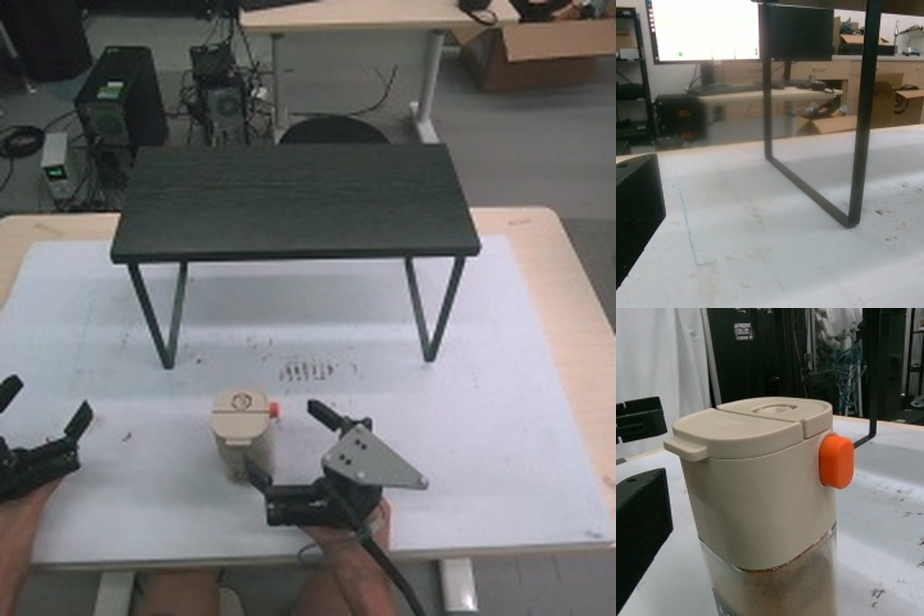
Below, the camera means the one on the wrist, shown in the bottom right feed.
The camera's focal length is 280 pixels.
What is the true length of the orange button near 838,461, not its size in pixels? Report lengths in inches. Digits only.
0.8
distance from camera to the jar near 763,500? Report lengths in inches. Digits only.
3.8
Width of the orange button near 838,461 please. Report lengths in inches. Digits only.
0.5
